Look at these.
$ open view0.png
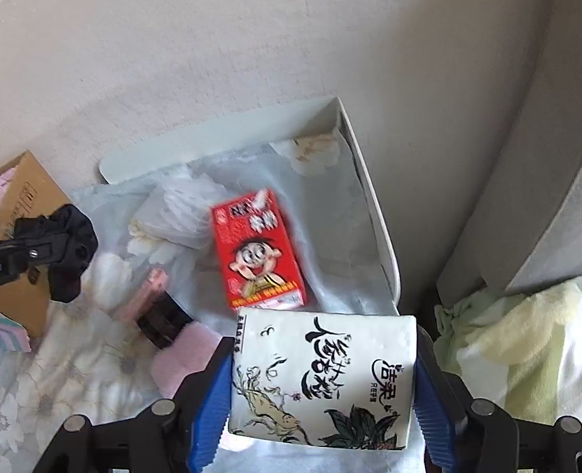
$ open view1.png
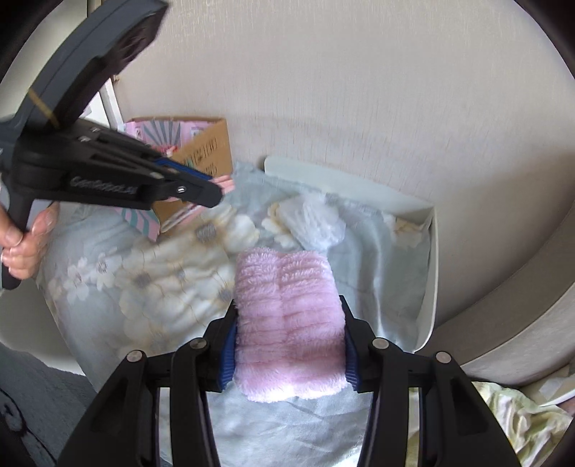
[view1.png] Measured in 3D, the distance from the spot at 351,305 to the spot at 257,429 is 6.3 inches.
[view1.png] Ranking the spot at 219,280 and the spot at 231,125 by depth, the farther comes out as the spot at 231,125.
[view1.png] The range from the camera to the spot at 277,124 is 11.8 inches.
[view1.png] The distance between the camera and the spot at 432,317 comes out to 7.5 inches.
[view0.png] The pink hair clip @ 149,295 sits 9.0 inches from the camera.
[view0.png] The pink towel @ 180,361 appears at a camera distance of 7.1 inches.
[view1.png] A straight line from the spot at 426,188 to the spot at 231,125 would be 12.9 inches long.
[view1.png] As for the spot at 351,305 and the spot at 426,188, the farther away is the spot at 426,188.
